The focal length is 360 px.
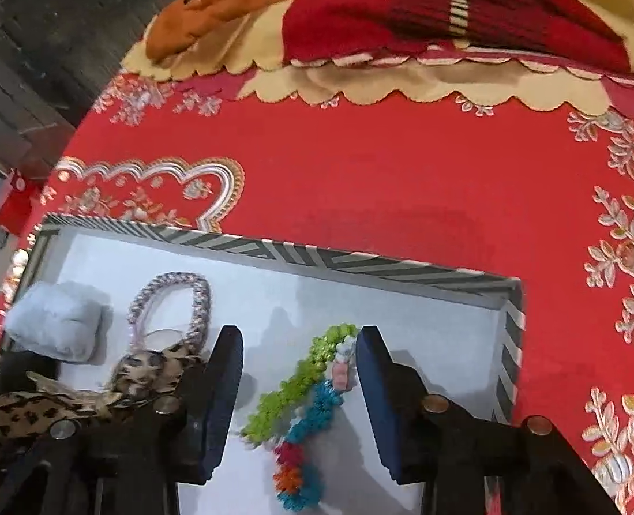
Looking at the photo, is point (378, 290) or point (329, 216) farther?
point (329, 216)

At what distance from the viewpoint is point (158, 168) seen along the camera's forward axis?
0.850 feet

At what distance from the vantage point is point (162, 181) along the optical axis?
250 millimetres

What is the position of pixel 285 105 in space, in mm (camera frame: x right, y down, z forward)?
(-22, -110, 239)

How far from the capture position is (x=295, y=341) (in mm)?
166

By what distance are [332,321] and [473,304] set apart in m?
0.065

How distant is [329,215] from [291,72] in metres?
0.134

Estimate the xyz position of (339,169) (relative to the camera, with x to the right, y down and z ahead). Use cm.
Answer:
(1.4, -5.2, 20.4)

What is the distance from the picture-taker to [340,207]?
19.4 centimetres

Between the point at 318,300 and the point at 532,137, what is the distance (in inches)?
6.16

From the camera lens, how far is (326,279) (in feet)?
0.562

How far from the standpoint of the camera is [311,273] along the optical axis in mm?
168

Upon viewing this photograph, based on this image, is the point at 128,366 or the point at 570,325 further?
the point at 128,366

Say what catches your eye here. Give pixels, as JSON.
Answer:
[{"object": "flower chain", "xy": [307, 414]}]

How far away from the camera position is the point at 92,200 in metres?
0.275

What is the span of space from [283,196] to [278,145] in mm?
43

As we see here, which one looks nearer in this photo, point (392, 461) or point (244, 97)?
point (392, 461)

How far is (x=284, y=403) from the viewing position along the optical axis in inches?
5.79
